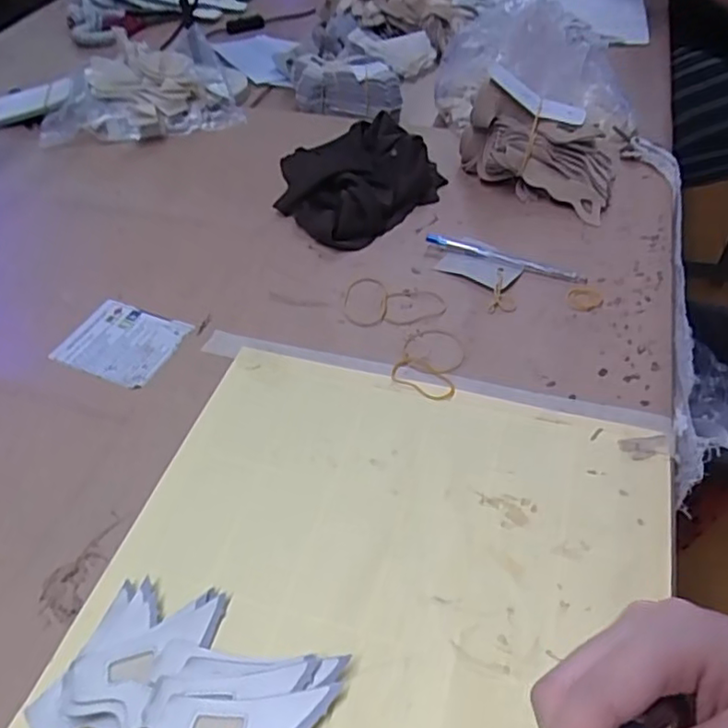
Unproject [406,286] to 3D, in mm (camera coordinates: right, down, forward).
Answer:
(36, -65, 524)

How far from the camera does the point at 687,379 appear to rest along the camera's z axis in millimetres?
703

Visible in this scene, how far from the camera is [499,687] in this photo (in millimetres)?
318

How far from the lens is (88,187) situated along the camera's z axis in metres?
0.64

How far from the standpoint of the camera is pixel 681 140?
1.06 meters

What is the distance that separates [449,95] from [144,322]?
1.575 feet

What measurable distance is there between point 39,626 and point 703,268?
5.205 feet

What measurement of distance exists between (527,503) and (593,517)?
0.04m

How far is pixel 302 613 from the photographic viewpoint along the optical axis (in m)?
0.35

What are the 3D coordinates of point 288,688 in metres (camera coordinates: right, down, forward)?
(-0.038, 0.162, 0.312)

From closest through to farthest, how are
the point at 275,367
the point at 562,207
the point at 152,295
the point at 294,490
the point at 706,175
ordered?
1. the point at 294,490
2. the point at 275,367
3. the point at 152,295
4. the point at 562,207
5. the point at 706,175

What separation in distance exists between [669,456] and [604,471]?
1.86 inches

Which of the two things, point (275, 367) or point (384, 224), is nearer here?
point (275, 367)

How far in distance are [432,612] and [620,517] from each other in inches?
5.15

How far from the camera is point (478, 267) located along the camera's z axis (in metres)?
0.53

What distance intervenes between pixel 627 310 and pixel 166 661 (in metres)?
0.41

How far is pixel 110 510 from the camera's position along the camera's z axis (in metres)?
0.40

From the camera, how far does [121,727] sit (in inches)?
11.78

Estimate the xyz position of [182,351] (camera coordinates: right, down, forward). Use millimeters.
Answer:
(-140, -9, 487)

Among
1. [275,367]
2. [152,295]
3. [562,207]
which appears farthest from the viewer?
[562,207]

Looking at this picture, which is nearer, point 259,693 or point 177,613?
point 259,693

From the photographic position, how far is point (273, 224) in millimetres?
586

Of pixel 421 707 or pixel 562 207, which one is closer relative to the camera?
pixel 421 707
